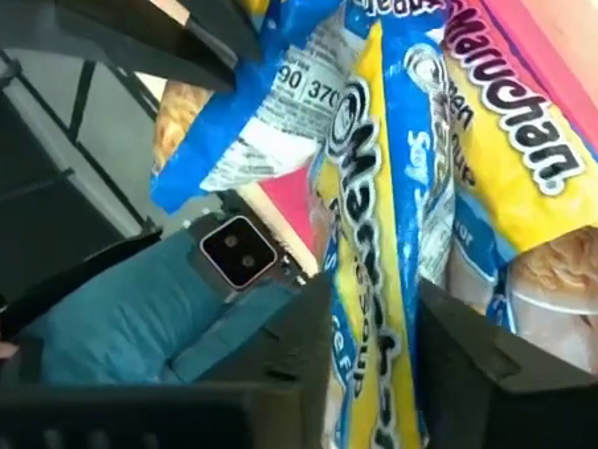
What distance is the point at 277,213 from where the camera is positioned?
0.310 m

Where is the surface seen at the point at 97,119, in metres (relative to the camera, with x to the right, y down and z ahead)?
(-0.908, -0.473, 2.023)

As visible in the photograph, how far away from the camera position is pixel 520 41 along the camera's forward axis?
0.134m

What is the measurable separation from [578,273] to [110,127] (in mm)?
2120

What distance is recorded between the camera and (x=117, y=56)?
116 millimetres

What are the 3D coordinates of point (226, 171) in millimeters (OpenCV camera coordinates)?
(-25, -19, 156)

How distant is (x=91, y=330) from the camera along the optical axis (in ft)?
2.285

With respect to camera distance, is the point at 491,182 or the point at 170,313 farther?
the point at 170,313

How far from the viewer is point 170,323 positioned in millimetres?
754

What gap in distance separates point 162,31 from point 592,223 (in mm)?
124

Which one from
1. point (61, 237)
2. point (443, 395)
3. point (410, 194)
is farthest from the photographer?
point (61, 237)

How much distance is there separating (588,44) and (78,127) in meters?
2.350

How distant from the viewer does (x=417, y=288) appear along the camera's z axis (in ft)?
0.304

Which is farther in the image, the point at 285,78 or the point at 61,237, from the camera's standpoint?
the point at 61,237

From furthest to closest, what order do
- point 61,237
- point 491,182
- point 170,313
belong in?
point 61,237 > point 170,313 > point 491,182

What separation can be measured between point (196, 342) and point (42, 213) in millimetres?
1924

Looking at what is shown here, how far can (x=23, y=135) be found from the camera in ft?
7.813

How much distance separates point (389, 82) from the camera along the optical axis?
10.3 centimetres

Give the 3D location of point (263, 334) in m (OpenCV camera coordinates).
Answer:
(-0.006, 0.019, 0.074)

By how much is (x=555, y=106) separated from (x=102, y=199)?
251.4cm

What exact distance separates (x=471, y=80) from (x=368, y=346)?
0.087m

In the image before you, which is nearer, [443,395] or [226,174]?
[443,395]

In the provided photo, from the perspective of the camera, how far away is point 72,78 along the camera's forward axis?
2.003m
